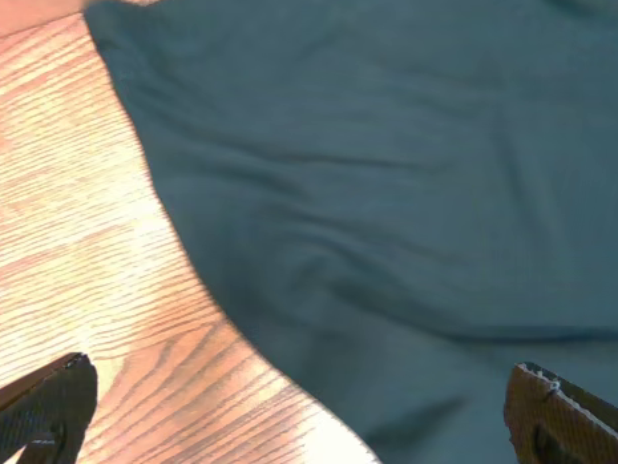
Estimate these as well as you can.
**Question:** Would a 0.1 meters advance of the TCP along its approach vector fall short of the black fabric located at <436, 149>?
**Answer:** yes

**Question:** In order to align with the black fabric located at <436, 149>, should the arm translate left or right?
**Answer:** right

